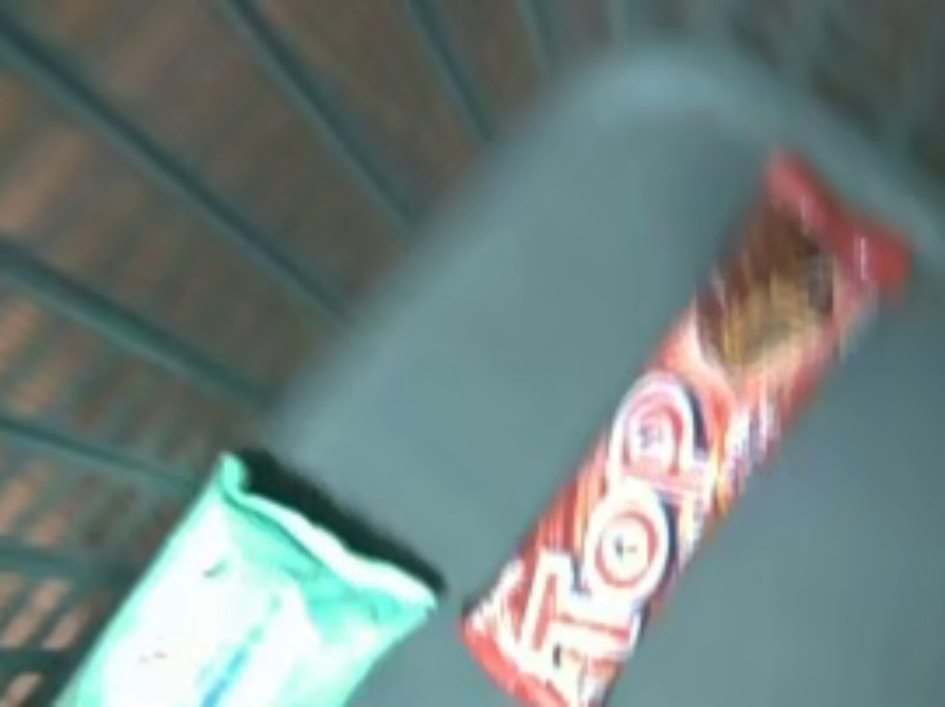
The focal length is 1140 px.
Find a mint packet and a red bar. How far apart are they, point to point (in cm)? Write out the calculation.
Mint packet: at (215, 698), depth ≈ 34.8 cm
Red bar: at (691, 453), depth ≈ 34.5 cm
Gap across the image ≈ 16.3 cm
Depth gap = 34.8 - 34.5 = 0.3 cm
Total distance = sqrt(gap across the image^2 + depth gap^2) = sqrt(16.3^2 + 0.3^2) = 16.3 cm
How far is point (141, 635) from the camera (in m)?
0.358
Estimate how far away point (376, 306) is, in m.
0.371
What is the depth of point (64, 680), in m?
0.376
